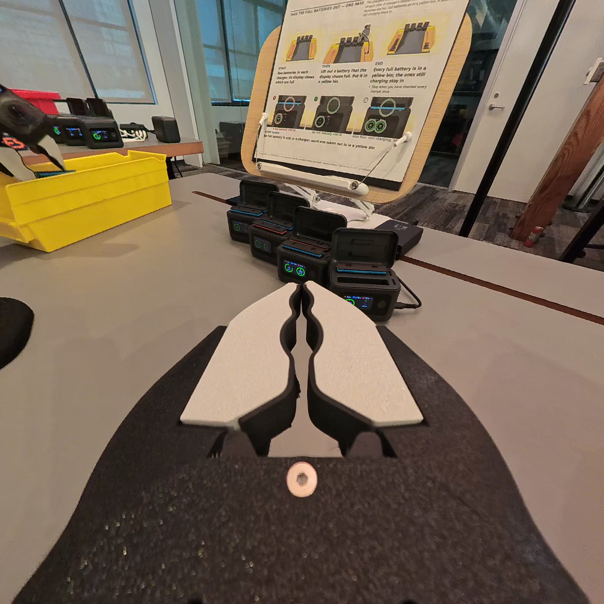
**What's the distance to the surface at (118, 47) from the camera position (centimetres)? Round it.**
It's roughly 307 cm from the lens.

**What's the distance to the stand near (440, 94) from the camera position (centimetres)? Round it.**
It's roughly 32 cm from the lens.

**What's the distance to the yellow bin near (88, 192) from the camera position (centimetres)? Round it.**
It's roughly 42 cm from the lens.

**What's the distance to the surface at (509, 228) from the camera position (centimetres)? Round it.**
It's roughly 234 cm from the lens.

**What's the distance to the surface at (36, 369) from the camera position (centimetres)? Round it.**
It's roughly 23 cm from the lens.

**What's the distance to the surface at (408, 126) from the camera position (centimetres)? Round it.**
It's roughly 34 cm from the lens.

